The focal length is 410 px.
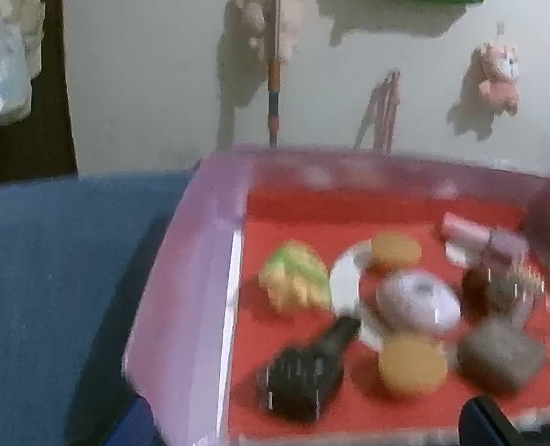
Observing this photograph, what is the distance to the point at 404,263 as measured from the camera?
0.276m

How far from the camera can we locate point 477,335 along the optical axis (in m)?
0.208

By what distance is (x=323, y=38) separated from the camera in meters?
1.184

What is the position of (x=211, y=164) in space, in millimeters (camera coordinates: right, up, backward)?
(-48, 45, -306)

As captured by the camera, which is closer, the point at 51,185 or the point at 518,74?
the point at 51,185

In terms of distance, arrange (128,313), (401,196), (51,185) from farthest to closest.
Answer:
(51,185) → (401,196) → (128,313)

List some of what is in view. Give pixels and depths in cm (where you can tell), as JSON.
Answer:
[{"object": "pink translucent tray", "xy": [201, 287]}, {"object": "black brush", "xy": [307, 374], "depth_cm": 17.9}, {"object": "yellow-green toy", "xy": [294, 277], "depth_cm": 23.5}, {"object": "grey-brown block", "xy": [501, 357], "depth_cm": 19.2}, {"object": "white-and-purple round case", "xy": [417, 301], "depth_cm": 22.5}]

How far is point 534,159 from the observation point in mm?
1366

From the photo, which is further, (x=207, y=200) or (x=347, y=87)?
(x=347, y=87)

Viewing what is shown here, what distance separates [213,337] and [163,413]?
0.278ft

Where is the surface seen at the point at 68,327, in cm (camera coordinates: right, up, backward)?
(-13.2, -6.2, -23.2)

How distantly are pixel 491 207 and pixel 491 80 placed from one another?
1.072m

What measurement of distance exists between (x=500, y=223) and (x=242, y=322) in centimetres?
25.4

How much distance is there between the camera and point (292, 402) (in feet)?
0.555

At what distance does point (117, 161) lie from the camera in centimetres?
137.3

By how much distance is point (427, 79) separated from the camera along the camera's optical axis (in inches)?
48.82

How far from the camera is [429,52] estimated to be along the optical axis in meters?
1.195

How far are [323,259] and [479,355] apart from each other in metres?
0.136
